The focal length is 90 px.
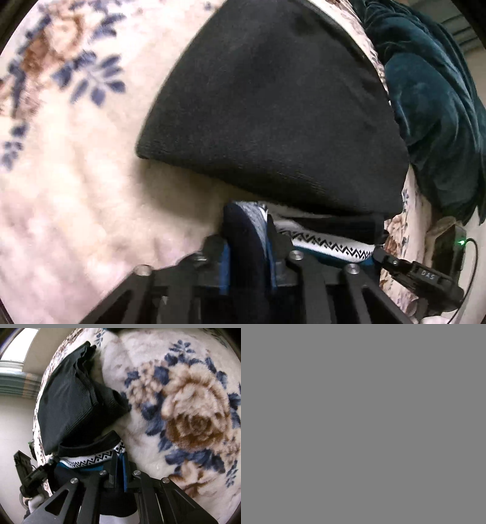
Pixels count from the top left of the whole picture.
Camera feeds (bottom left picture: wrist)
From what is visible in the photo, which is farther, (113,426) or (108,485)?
(113,426)

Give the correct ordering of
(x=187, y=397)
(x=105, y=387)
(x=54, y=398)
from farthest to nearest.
1. (x=54, y=398)
2. (x=105, y=387)
3. (x=187, y=397)

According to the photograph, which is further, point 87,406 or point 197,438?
point 87,406

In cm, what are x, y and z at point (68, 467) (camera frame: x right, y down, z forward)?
(-9.7, 7.1, 14.9)

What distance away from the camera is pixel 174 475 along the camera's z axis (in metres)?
0.100

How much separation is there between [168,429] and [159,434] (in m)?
0.015

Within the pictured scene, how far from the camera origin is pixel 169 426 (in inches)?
4.25

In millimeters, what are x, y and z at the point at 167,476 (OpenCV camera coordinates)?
(67, 64, 105)

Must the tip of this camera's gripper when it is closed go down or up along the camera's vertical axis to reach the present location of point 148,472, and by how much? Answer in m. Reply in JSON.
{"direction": "down", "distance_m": 0.024}

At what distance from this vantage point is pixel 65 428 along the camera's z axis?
14.9 centimetres

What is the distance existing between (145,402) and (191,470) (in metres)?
0.116

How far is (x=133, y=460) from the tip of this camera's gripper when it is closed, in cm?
2.2

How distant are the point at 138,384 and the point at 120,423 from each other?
2.64 inches

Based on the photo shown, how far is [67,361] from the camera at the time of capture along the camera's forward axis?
0.187m

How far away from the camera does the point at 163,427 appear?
11.2 cm

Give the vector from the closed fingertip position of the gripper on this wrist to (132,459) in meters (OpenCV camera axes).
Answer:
(0.018, 0.006, 0.005)

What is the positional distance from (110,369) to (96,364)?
5.0 cm

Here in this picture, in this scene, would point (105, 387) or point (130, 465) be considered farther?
point (105, 387)

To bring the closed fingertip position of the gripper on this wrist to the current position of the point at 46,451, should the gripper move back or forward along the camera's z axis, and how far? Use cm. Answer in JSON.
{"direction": "forward", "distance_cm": 9.7}

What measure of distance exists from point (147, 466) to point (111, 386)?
14.6 cm

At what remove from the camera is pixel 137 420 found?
0.131 metres

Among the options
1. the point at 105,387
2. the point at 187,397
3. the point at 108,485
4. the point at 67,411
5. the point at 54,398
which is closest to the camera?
the point at 108,485

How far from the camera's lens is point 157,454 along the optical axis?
4.58 inches

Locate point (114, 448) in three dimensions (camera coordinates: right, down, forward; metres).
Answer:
(-0.006, 0.026, 0.132)

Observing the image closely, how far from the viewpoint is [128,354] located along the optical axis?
13.3cm

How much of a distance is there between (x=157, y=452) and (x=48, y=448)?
28.0 cm

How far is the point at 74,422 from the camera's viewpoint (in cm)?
13.5
